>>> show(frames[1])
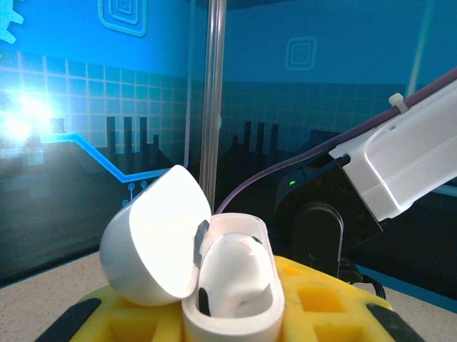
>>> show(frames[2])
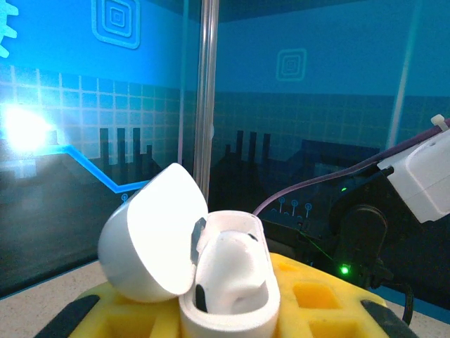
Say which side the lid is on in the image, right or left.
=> Left
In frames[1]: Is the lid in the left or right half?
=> Left
